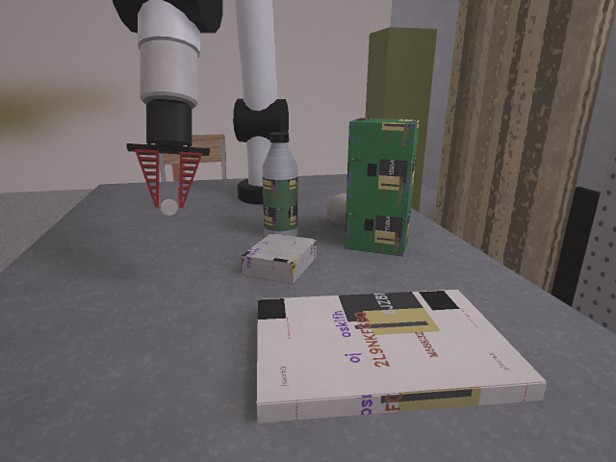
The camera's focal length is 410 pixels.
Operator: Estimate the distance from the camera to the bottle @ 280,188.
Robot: about 63.8 cm
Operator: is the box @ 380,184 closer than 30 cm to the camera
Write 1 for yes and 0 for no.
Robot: 0
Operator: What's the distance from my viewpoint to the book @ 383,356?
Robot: about 35.3 cm
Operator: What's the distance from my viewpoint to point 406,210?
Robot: about 58.1 cm
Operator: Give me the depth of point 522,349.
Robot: about 39.3 cm
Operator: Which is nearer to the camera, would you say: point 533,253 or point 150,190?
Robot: point 150,190
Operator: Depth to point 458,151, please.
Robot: about 224.3 cm
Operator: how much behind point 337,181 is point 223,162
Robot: about 157.5 cm
